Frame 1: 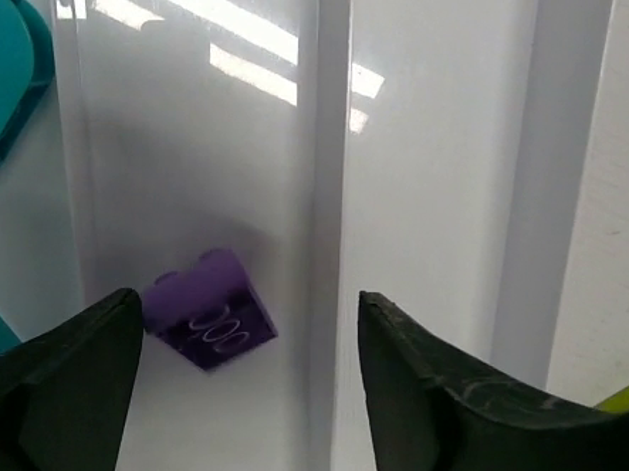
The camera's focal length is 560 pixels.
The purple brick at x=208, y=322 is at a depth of 7 inches.
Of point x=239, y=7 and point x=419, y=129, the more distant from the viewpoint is point x=419, y=129.
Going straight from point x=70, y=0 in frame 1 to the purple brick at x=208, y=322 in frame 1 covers 4 inches.
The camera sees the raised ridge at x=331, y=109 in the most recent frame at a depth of 8 inches.
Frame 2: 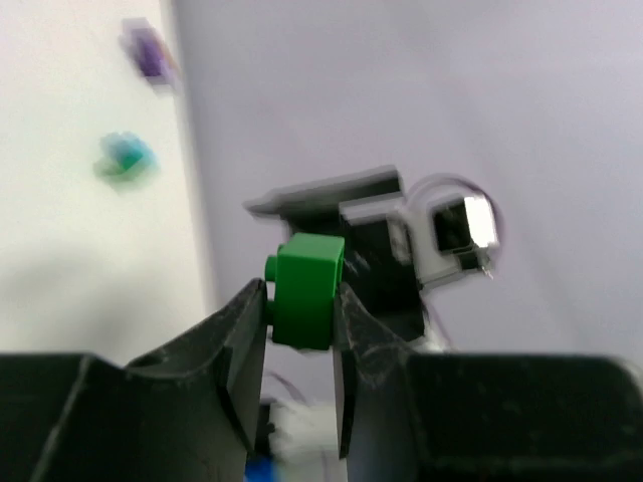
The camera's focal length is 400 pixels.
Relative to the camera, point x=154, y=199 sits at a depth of 22 inches.
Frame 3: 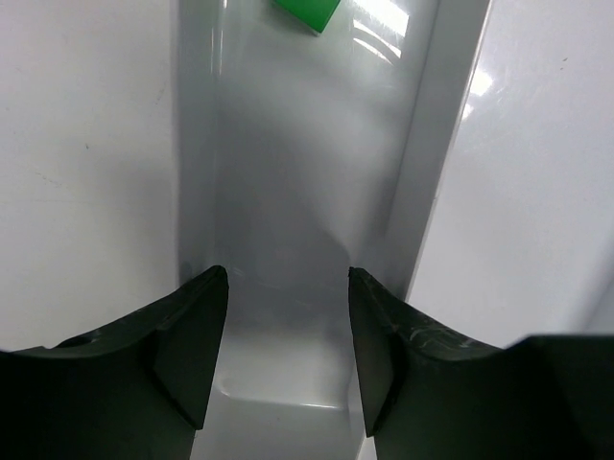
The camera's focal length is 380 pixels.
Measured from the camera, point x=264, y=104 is 5 inches away.
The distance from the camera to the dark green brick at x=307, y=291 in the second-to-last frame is 5 inches.
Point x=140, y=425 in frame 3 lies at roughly 3 inches from the camera.
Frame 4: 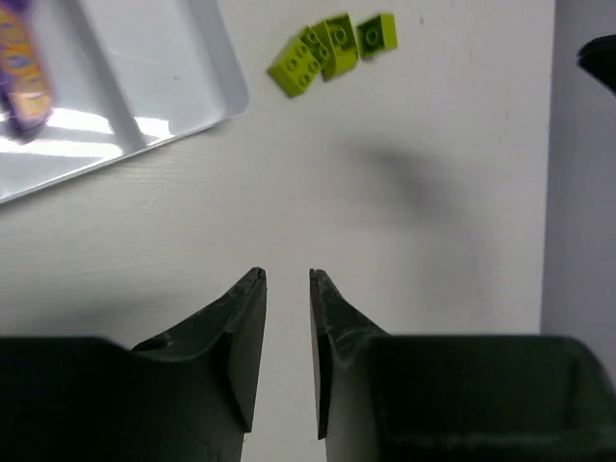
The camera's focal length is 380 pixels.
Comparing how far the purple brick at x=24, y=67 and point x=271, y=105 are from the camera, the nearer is the purple brick at x=24, y=67.
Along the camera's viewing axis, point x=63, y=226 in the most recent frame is 9 inches out.
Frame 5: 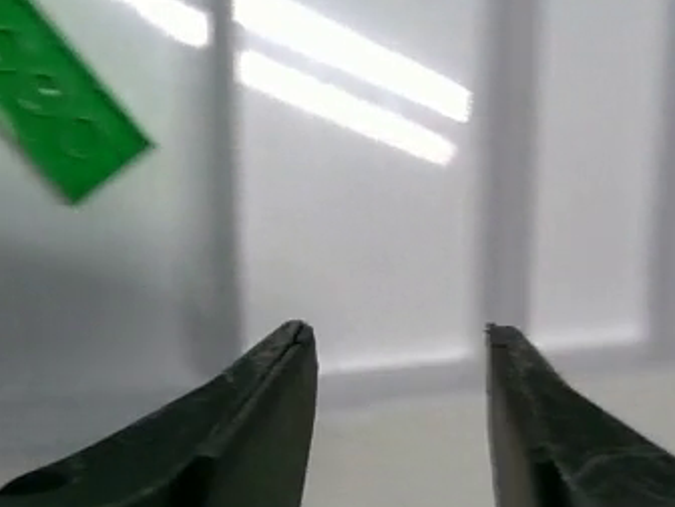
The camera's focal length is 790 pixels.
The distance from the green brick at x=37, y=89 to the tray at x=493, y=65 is 6 inches.
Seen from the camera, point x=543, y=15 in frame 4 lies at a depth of 25 inches.
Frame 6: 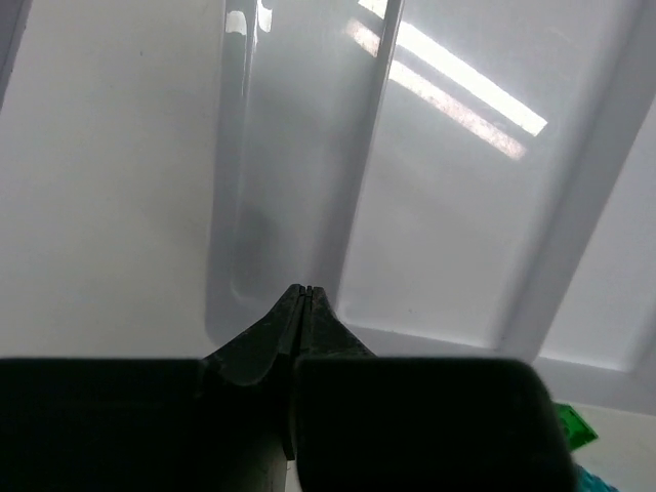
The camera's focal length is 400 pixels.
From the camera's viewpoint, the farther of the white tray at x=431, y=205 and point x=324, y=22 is the white tray at x=431, y=205.
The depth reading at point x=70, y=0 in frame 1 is 6 inches.
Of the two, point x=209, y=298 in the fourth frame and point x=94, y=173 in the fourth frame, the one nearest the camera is point x=94, y=173 in the fourth frame.
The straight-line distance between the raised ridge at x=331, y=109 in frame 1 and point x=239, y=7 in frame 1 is 2 inches.
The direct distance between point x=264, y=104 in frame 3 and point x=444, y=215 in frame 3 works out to 3 inches.
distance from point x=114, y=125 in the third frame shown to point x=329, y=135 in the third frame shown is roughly 3 inches
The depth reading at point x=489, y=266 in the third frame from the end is 22 inches.
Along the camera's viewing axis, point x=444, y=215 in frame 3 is 6 inches out.
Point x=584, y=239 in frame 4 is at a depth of 27 inches.
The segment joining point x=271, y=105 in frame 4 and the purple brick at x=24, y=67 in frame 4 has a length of 7 inches.
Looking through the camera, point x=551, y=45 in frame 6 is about 7 inches away.
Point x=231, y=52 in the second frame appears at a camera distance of 29 inches.
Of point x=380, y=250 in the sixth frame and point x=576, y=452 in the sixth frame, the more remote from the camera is point x=576, y=452 in the sixth frame.
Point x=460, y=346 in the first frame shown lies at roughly 9 inches from the camera.
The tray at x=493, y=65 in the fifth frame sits 11 inches from the camera.
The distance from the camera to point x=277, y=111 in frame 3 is 5 inches.
